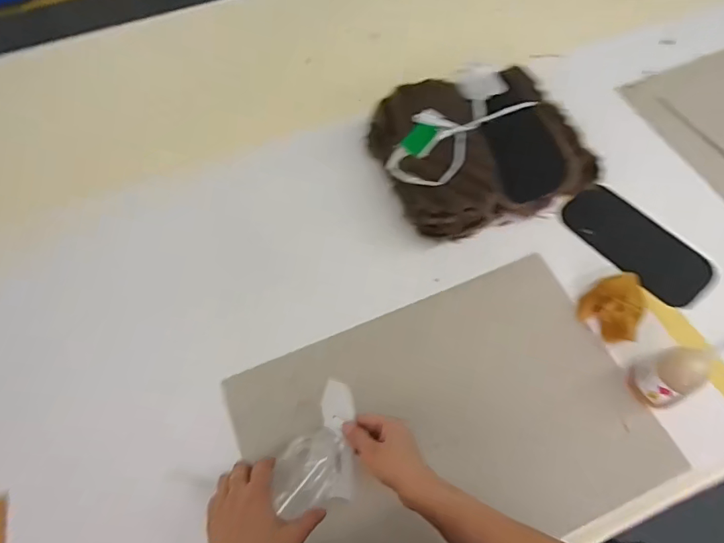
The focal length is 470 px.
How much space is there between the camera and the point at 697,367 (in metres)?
0.577

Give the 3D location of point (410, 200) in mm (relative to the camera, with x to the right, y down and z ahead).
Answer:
(77, -114, 756)

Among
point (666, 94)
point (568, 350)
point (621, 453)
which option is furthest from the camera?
point (666, 94)

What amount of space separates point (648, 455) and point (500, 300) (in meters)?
0.288

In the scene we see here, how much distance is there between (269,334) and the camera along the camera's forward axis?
957mm

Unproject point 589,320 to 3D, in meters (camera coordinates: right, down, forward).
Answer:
(0.348, 0.076, 0.724)

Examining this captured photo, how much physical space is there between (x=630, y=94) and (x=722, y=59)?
198 mm

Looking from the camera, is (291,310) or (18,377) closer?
(18,377)

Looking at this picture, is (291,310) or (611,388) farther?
(291,310)

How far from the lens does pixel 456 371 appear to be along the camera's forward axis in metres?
0.734

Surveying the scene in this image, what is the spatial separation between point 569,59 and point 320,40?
0.545 m

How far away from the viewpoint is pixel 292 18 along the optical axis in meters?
0.985

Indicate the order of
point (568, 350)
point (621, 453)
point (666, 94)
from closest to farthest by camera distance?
point (621, 453) < point (568, 350) < point (666, 94)

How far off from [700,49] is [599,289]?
2.138 feet

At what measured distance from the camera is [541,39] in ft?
3.395

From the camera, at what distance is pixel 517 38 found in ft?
3.424

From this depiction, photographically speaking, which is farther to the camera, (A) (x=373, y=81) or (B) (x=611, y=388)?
(A) (x=373, y=81)

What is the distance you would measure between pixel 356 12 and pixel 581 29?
0.488 m

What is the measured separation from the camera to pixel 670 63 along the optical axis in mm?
1013

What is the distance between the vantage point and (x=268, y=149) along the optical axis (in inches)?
39.86

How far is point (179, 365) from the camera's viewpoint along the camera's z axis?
0.842 metres

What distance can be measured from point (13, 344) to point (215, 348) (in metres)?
0.310

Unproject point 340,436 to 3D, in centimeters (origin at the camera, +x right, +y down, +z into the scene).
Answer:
(-2.6, 19.7, 56.7)
